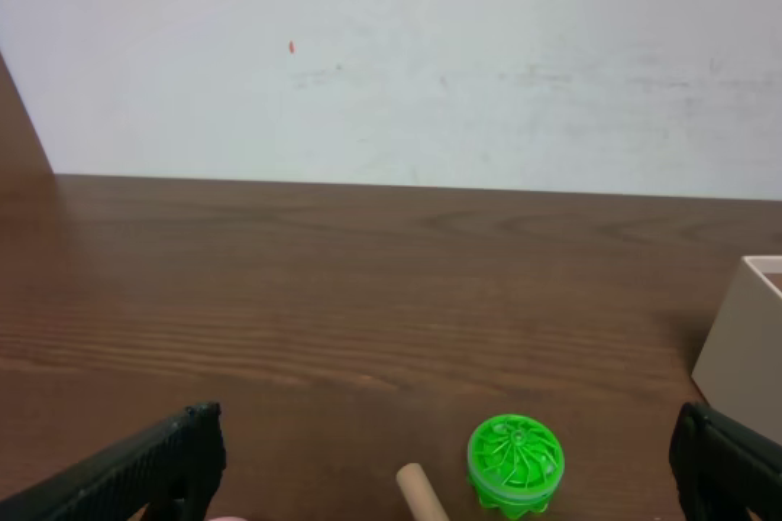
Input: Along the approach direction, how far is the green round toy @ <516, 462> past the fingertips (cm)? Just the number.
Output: 10.1
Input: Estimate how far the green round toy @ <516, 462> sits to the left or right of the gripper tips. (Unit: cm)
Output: 4.0 right
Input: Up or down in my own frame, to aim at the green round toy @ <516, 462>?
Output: down
